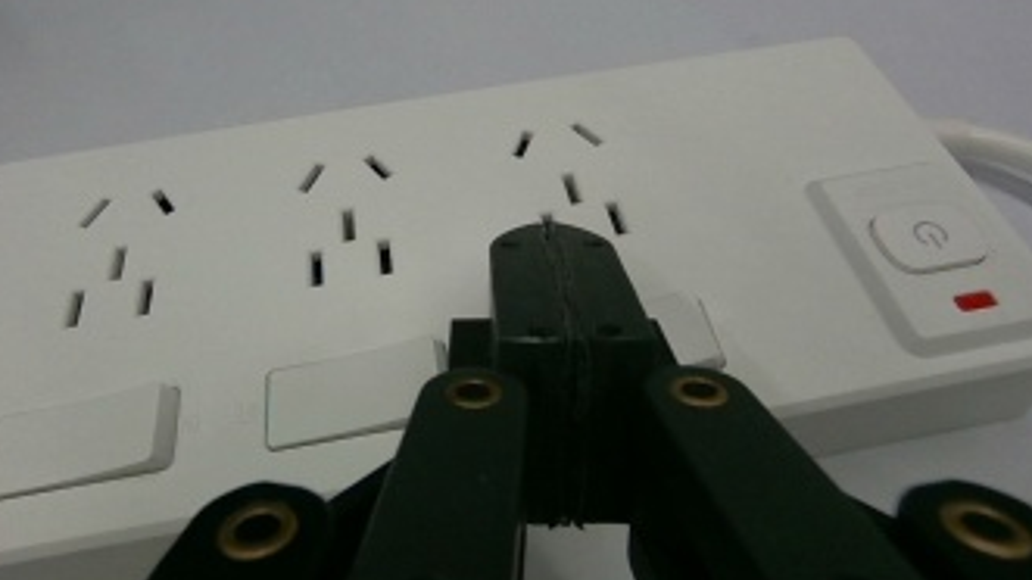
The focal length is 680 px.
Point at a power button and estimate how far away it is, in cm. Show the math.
Pixel: (927, 235)
Opposite edges: (880, 247), (978, 227)
Span in pixels = sqrt((978 - 880)**2 + (247 - 227)**2) = 100 px
Physical span ~ 1.8 cm
Distance = focal length * physical span / span in pixels = 680 * 1.8 / 100 = 12.2 cm
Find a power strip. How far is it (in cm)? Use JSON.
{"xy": [148, 332], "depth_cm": 11.7}
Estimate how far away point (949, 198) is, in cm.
12.5
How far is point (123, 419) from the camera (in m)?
0.10
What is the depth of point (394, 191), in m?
0.13
